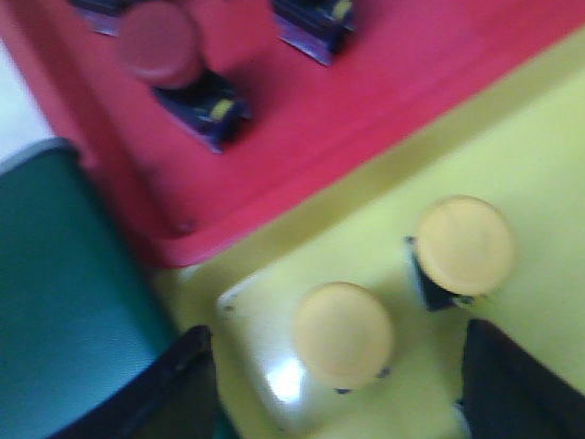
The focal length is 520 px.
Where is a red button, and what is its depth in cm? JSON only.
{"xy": [160, 43], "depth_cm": 22.3}
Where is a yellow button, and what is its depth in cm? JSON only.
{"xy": [344, 339], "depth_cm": 19.2}
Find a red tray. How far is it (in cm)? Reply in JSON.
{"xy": [436, 37], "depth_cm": 30.7}
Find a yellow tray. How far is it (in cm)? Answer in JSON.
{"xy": [570, 144], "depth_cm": 28.8}
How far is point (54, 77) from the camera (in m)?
0.280
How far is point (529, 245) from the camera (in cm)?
27.6
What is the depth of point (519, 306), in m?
0.269
